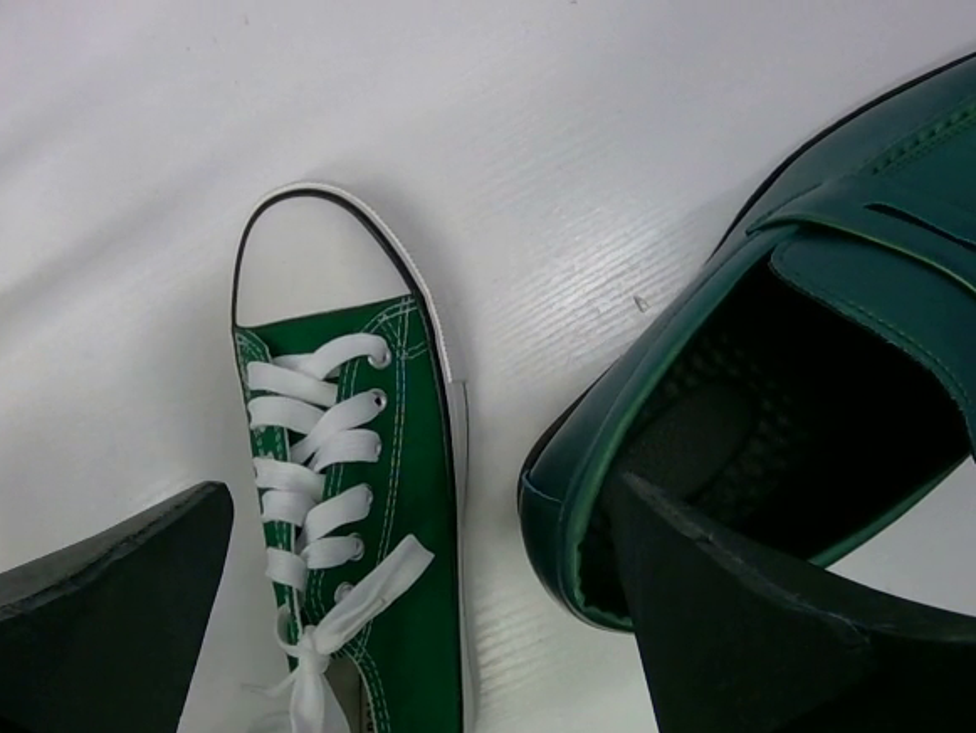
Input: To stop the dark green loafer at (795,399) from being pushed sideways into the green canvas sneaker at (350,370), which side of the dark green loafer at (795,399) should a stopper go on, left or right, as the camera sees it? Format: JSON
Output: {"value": "left"}
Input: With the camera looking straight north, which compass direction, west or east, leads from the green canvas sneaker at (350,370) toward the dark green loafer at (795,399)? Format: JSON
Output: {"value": "east"}
